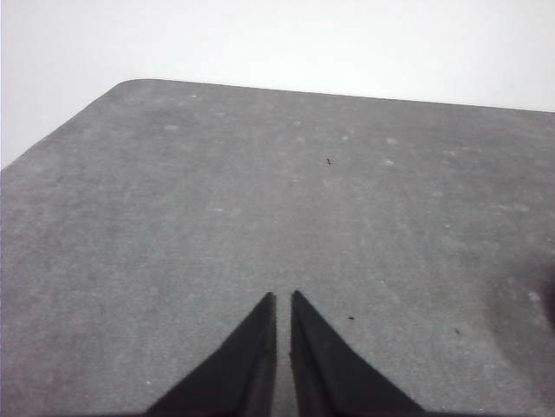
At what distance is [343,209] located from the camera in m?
0.393

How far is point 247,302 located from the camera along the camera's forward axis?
281mm

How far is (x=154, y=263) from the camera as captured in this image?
0.306 m

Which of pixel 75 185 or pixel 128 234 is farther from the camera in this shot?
pixel 75 185

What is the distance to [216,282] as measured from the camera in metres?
0.294

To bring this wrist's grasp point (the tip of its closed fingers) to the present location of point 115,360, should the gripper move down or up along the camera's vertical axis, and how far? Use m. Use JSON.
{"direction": "down", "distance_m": 0.060}

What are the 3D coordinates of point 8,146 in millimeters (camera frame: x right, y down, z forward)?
(-533, -121, 764)

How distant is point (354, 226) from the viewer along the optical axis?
37.0 cm

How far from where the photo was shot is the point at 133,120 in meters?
0.540

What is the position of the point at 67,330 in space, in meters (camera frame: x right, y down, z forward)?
(-0.137, 0.077, 0.250)

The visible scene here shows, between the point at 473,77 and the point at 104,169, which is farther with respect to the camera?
the point at 473,77

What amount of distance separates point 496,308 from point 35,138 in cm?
81.1

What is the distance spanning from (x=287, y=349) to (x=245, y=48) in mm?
552

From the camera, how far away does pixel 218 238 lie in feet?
1.110

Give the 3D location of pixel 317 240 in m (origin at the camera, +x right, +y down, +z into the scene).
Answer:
(0.030, 0.028, 0.348)

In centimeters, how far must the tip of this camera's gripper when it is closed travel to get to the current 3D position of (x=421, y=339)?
17.9

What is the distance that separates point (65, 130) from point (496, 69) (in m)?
0.676

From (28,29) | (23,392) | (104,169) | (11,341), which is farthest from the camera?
(28,29)

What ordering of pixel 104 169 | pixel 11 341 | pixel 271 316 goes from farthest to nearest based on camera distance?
1. pixel 104 169
2. pixel 11 341
3. pixel 271 316

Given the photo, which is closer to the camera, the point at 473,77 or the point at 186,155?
the point at 186,155

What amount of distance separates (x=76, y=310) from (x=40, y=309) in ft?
0.077

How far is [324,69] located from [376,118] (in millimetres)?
137

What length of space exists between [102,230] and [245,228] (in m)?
0.121

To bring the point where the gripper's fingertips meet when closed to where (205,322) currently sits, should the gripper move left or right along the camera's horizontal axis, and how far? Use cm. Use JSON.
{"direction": "left", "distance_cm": 5.3}

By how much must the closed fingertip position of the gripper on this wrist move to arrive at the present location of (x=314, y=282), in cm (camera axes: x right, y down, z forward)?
(2.2, 2.7, 17.9)

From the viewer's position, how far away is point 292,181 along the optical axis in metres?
0.433

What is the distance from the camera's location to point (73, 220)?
1.128 feet
